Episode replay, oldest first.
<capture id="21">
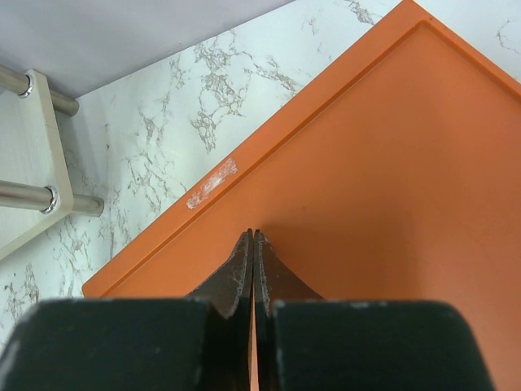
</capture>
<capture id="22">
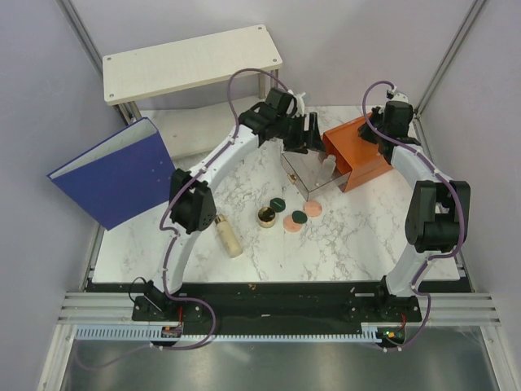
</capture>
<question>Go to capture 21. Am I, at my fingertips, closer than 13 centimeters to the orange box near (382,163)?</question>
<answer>Yes.</answer>
